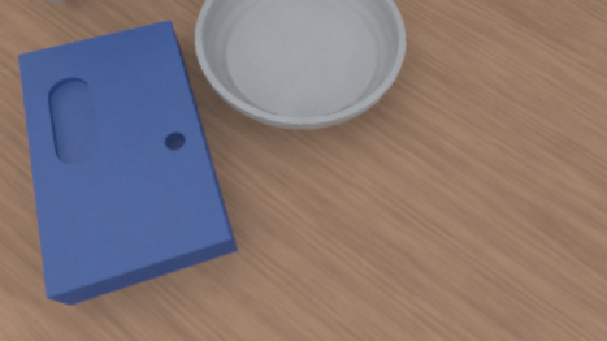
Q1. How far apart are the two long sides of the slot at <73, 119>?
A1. 0.020 metres

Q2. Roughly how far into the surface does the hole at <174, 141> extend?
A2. 0.007 metres

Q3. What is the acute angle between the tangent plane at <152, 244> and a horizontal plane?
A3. 0 deg

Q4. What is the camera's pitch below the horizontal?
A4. 66 deg

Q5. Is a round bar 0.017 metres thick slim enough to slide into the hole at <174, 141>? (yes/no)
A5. no

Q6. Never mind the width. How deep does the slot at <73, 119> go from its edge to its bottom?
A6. 0.004 metres

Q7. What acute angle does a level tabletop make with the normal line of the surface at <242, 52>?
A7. 90 deg

